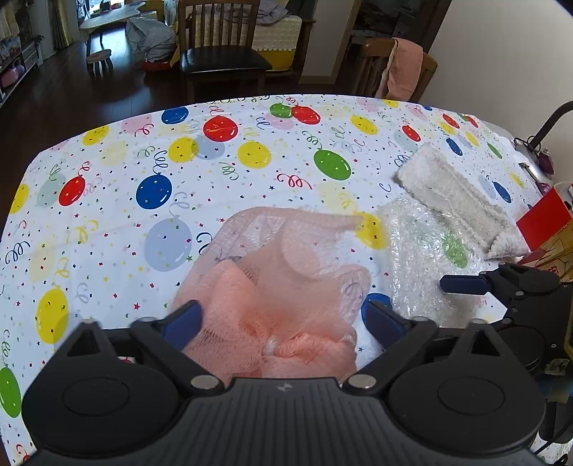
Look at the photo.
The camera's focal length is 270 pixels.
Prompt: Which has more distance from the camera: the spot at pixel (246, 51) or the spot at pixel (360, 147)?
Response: the spot at pixel (246, 51)

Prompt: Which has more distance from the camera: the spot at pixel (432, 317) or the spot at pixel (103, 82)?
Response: the spot at pixel (103, 82)

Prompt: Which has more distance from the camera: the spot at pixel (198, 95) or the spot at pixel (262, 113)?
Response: the spot at pixel (198, 95)

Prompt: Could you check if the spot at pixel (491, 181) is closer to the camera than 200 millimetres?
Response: nope

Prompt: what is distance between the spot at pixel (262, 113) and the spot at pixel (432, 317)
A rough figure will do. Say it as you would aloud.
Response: three hundred sixteen millimetres

